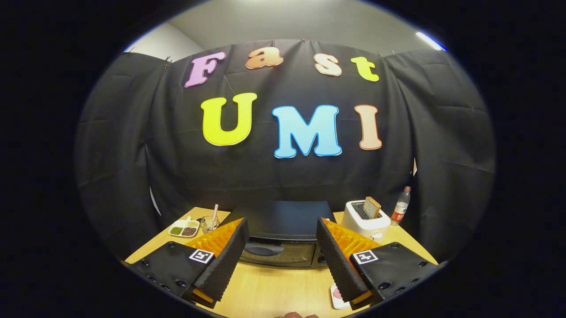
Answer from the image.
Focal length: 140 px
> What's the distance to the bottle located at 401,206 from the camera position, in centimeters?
Looks like 45.8 cm.
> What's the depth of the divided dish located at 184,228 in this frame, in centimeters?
I'd say 43.4 cm.
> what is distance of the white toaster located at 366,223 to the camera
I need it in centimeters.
It's about 34.5 cm away.
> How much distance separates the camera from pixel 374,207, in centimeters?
It's 39.5 cm away.
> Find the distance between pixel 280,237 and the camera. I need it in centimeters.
It's roughly 28.4 cm from the lens.
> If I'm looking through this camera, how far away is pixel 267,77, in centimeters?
Depth: 65.8 cm.
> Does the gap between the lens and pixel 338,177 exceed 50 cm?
Yep.
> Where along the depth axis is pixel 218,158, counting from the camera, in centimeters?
Approximately 68.8 cm.
